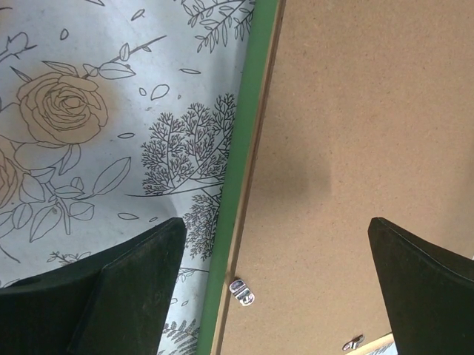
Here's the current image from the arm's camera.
(1) How far in front of the tool tip does the brown backing board @ (413,83) sit along the gripper's pointing direction, ignoring sideways offset? Answer in a sentence.
Solution: For the fingertips to be even with the brown backing board @ (413,83), the arm must advance 2.9in.
(2) How far should the hand move laterally to line up with the brown backing board @ (413,83)? Answer in a sentence.
Solution: The off-center distance of the brown backing board @ (413,83) from the gripper centerline is 2.9in right.
(3) Would you need to slide right to line up with the small metal clip @ (238,288)?
Solution: No
